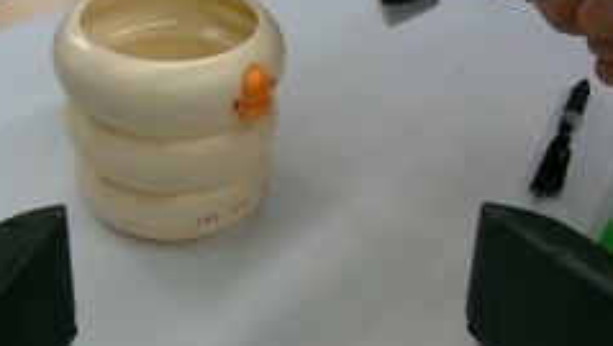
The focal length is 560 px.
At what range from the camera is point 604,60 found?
0.25 m

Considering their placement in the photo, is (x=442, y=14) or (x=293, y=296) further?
(x=442, y=14)

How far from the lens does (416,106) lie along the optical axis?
39.3 centimetres

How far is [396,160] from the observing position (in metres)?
0.34

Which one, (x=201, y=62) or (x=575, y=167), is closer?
(x=201, y=62)

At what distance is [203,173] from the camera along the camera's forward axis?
0.24m

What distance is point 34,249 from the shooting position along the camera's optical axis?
7.5cm

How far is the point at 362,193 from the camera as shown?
318 mm

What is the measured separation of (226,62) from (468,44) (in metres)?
0.30

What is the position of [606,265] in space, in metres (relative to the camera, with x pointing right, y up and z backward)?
(0.040, -0.013, -0.080)

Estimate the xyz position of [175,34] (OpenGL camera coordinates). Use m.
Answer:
(-0.067, 0.070, -0.278)

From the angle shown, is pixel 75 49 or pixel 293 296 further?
pixel 293 296

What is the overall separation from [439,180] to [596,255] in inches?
10.11

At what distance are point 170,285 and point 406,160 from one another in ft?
0.55

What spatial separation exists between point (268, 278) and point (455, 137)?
0.17 meters

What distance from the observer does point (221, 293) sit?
25.2cm

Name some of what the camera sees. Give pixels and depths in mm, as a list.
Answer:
- black pen [560,139]: 365 mm

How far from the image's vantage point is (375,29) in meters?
0.47
